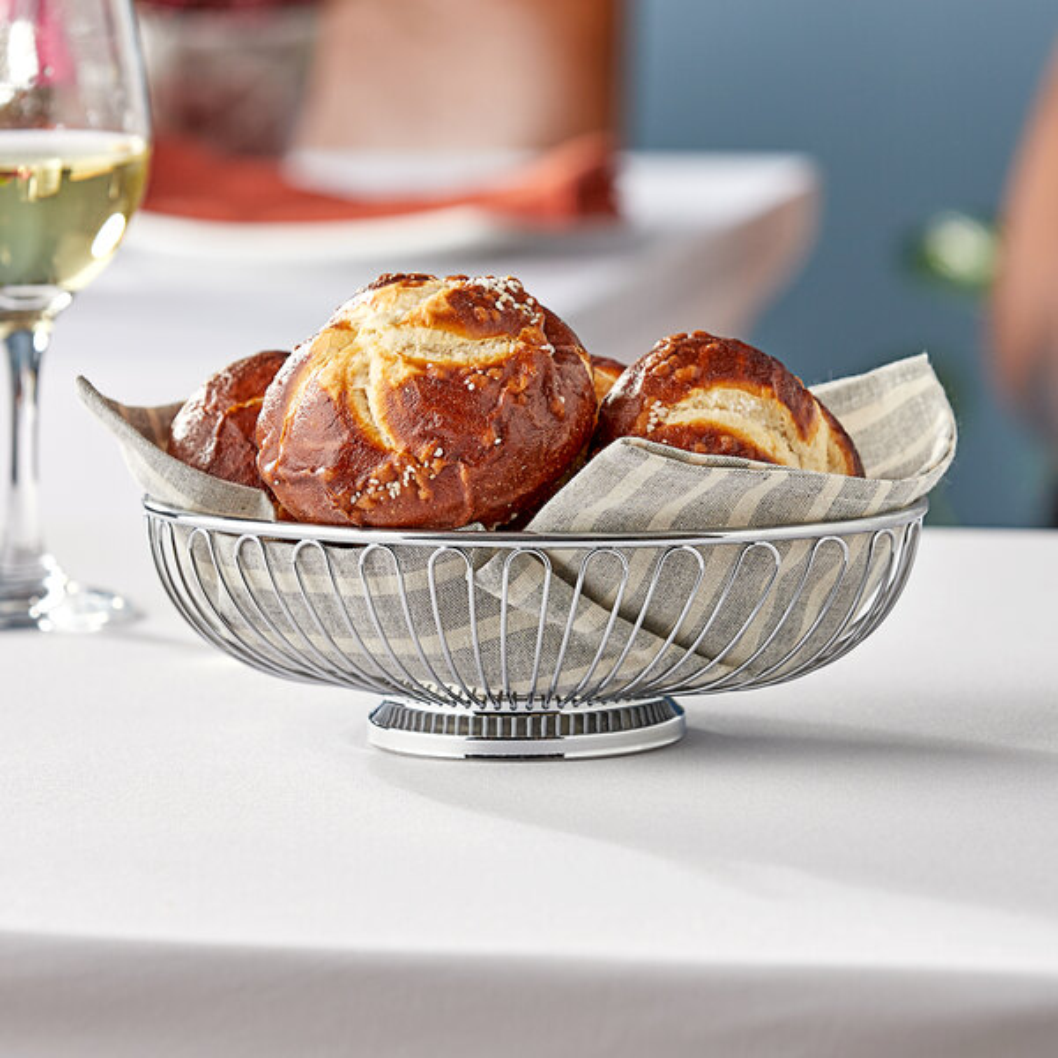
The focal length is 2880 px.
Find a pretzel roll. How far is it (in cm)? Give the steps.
Pixel: (427, 406)
Opposite edges: (261, 448), (589, 367)
Apparent size = √((589 - 261)² + (448 - 367)²) = 338 px
Real size ≈ 9.9 cm
Depth = focal length · real size / apparent size = 2880 · 9.9 / 338 = 84.4 cm
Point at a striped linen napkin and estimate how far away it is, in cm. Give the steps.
Pixel: (572, 588)
Opposite edges: (205, 588), (946, 468)
Apparent size = √((946 - 205)² + (588 - 468)²) = 751 px
Real size ≈ 22.0 cm
Depth = focal length · real size / apparent size = 2880 · 22.0 / 751 = 84.4 cm
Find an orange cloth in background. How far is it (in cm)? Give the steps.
Pixel: (279, 200)
Opposite edges: (149, 189), (614, 189)
Apparent size = 614 - 149 = 465 px
Real size ≈ 32.0 cm
Depth = focal length · real size / apparent size = 2880 · 32.0 / 465 = 198.2 cm
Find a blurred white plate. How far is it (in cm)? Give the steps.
Pixel: (325, 235)
Opposite edges: (127, 242), (526, 231)
Apparent size = √((526 - 127)² + (242 - 231)²) = 399 px
Real size ≈ 24.2 cm
Depth = focal length · real size / apparent size = 2880 · 24.2 / 399 = 174.7 cm
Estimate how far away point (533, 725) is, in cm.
86.6
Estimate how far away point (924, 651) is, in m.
0.979
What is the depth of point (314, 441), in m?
0.843
